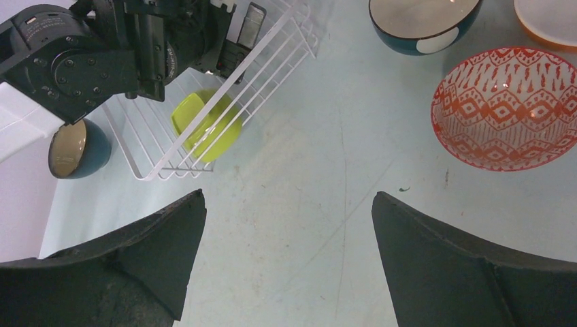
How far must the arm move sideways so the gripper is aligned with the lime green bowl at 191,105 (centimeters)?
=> left by 14.0cm
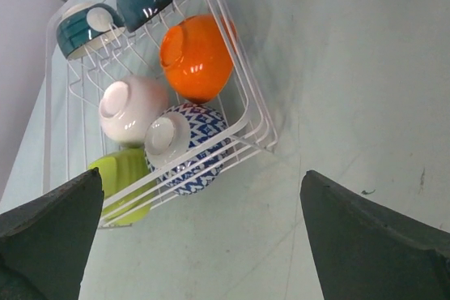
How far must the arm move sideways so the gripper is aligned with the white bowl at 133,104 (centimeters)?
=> left by 9.1cm
